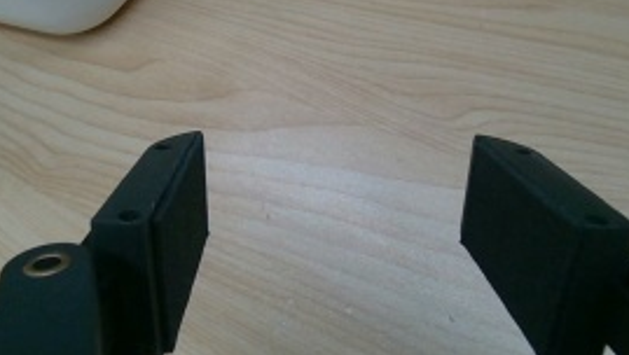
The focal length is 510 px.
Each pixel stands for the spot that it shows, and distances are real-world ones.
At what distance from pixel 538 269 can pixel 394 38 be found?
0.173m

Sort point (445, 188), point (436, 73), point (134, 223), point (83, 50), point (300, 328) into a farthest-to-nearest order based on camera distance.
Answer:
point (83, 50) → point (436, 73) → point (445, 188) → point (300, 328) → point (134, 223)

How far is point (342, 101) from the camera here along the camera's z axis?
0.724ft

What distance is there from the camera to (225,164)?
21.1 centimetres

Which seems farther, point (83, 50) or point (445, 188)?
point (83, 50)

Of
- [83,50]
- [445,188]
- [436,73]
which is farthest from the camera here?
[83,50]

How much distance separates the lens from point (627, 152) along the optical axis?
7.54 inches

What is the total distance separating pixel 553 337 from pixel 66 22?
253 mm

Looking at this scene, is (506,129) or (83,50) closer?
(506,129)

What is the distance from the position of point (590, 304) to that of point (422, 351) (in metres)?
0.094

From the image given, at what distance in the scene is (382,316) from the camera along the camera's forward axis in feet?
0.563

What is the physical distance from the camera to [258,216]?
0.196 metres

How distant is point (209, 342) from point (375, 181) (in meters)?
0.084

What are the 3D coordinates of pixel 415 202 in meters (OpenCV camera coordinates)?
(0.037, 0.009, 0.191)

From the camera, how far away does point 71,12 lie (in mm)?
243

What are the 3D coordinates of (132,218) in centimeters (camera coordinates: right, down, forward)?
(-2.7, 0.6, 7.4)

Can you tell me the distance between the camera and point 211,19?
0.853 feet

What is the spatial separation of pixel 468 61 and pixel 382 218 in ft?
0.281

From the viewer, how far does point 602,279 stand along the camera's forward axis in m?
0.076

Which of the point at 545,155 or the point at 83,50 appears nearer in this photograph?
the point at 545,155

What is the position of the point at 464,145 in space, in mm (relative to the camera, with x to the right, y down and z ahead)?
(58, -13, 202)

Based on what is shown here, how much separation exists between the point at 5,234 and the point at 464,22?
0.730ft

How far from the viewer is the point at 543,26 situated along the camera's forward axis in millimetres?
229
